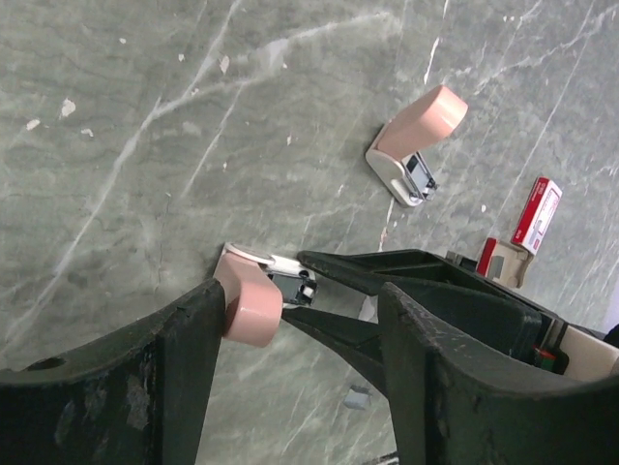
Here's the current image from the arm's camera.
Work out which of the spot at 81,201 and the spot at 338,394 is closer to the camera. the spot at 81,201
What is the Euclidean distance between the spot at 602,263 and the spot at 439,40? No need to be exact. 50cm
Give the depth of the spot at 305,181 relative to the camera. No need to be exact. 23cm
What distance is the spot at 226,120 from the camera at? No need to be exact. 19cm
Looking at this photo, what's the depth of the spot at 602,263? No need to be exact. 59cm
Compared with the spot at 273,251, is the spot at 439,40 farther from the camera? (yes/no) yes
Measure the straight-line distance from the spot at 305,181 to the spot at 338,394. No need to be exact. 16cm
